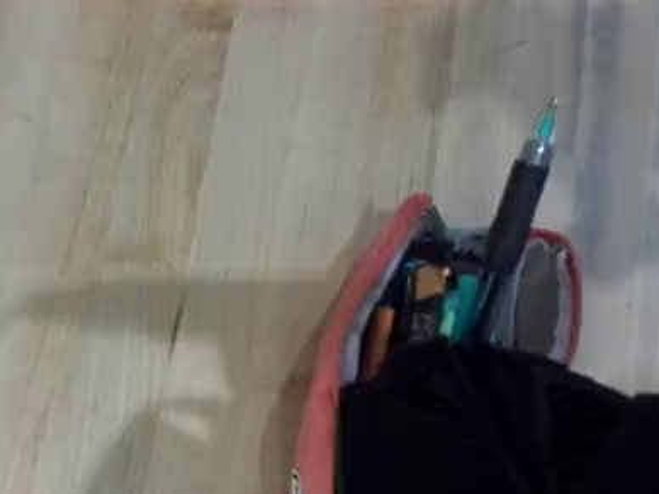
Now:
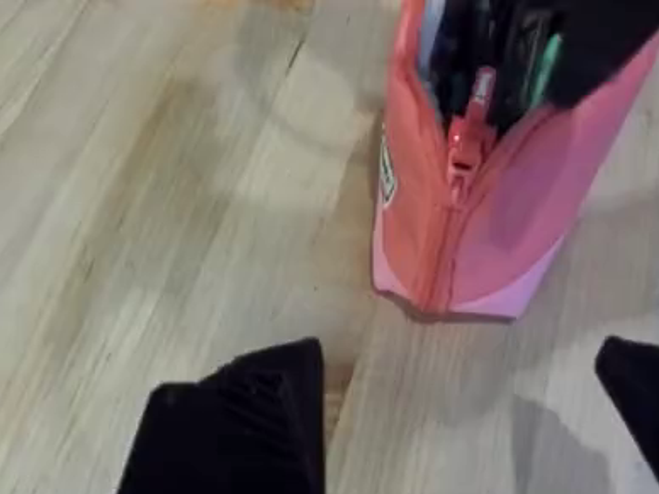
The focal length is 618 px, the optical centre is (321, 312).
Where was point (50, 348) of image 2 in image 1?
out of view
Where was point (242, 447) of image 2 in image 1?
on the gripper
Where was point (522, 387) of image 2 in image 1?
out of view
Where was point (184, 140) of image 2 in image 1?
[71, 463]
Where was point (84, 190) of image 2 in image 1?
out of view
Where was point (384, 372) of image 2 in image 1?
out of view
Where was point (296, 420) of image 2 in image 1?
on the gripper
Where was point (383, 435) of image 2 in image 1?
out of view
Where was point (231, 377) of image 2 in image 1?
on the gripper
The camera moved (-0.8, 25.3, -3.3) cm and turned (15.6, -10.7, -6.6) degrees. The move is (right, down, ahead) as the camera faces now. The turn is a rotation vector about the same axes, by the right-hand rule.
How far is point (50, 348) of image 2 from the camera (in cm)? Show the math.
Same point in image 1: out of view, so can't triangulate
Depth by eye ≈ 30.4 cm
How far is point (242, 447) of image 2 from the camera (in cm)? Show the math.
Same point in image 1: it moves with the camera, so can't triangulate
Depth by eye ≈ 12.3 cm
